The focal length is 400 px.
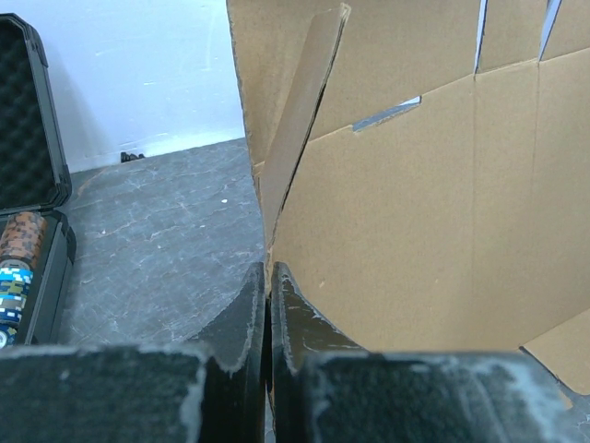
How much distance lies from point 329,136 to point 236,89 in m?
0.503

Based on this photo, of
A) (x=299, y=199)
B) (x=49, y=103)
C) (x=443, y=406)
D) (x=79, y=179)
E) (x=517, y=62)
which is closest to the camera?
(x=443, y=406)

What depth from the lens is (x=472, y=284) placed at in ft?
0.967

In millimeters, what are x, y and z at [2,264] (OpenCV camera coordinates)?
(-278, 41, 361)

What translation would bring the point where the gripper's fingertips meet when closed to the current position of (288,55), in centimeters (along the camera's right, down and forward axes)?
(0.7, -8.1, 0.1)

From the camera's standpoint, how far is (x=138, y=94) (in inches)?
22.87

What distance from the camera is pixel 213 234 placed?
487 millimetres

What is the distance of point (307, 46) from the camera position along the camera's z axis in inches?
6.01

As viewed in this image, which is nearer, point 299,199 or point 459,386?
point 459,386

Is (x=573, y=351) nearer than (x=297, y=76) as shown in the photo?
No

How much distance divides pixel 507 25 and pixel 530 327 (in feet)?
0.885

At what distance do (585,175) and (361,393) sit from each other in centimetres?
35.8

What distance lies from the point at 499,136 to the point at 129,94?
511mm

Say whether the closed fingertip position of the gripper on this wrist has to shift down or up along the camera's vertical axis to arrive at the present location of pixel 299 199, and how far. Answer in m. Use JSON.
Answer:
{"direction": "up", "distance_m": 0.029}

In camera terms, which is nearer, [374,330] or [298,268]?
[298,268]

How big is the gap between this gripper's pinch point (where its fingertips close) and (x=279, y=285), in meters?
0.029

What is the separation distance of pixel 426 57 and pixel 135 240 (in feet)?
1.293

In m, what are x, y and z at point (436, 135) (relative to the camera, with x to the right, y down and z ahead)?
(0.077, -0.047, 0.222)

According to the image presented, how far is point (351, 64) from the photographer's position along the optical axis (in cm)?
17.5

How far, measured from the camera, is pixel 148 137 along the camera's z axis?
627 millimetres

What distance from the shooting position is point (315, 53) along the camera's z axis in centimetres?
15.2

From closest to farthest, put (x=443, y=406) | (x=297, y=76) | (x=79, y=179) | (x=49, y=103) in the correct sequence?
(x=443, y=406) < (x=297, y=76) < (x=49, y=103) < (x=79, y=179)

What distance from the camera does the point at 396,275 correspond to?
0.797 ft

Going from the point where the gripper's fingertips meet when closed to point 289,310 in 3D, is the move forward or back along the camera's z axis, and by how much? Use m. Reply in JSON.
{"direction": "back", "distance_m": 0.050}

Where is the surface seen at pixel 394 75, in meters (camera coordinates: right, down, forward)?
(0.047, -0.069, 0.191)

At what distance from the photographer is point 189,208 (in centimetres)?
52.4

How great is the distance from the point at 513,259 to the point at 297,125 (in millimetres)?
239
